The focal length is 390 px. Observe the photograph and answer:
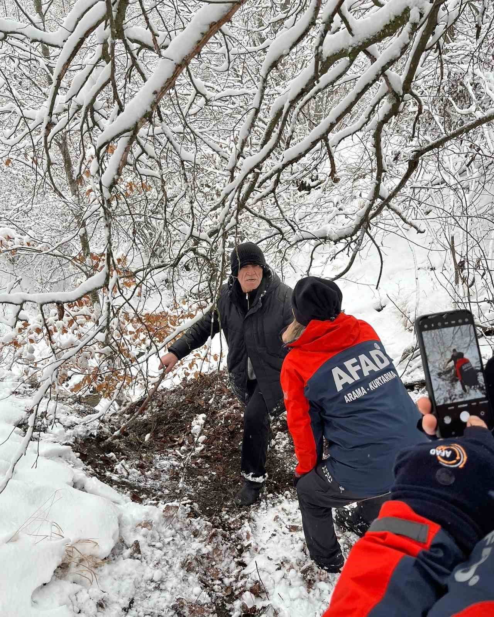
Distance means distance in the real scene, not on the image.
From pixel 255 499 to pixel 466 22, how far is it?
559cm

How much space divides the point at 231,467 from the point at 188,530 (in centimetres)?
87

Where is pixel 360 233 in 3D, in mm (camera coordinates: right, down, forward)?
(797, -528, 2727)

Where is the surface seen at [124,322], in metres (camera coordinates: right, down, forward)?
(-1.27, 0.15, 4.02)

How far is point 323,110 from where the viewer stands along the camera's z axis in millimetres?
5875

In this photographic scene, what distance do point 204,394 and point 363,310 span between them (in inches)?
142

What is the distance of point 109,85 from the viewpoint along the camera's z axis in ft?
14.3

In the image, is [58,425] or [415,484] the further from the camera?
[58,425]

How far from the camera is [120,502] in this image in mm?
2619

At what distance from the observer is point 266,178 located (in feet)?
6.62

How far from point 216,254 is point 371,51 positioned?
1457mm

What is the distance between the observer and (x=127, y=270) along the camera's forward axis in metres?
3.08

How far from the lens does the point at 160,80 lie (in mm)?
1447

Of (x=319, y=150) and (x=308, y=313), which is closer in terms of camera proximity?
(x=308, y=313)

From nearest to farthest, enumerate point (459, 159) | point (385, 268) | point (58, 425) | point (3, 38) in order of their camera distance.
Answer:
point (3, 38) < point (58, 425) < point (459, 159) < point (385, 268)

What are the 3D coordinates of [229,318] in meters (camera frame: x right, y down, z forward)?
(-0.13, 0.08, 2.96)

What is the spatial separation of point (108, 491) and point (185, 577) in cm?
76

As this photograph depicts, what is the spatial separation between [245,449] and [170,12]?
226 inches

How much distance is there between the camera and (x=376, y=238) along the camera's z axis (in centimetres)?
848

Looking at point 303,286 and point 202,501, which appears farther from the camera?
point 202,501

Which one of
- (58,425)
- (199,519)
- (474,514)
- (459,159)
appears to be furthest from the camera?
(459,159)

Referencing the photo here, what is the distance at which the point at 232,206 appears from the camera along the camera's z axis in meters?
2.65

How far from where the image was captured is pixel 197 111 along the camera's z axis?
3.36 meters
